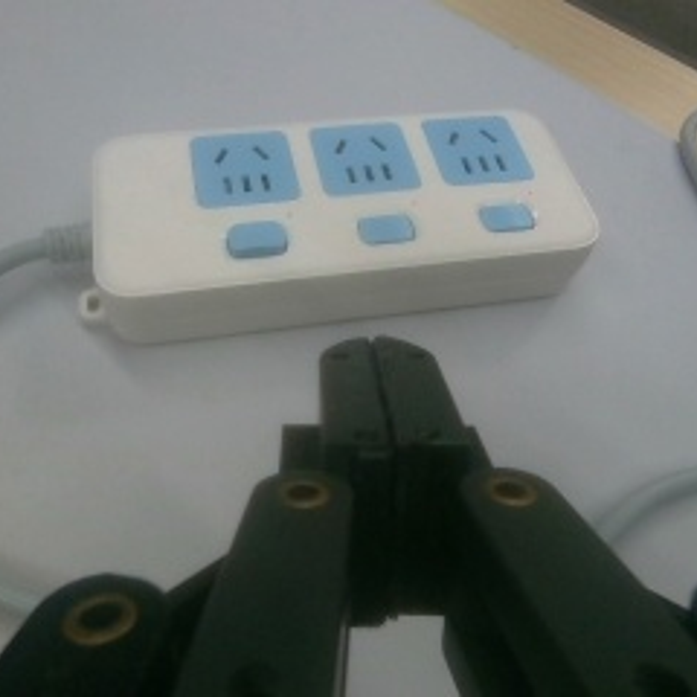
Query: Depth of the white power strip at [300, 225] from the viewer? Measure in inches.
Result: 8.0in.
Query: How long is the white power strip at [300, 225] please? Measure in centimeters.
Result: Roughly 16.3cm.
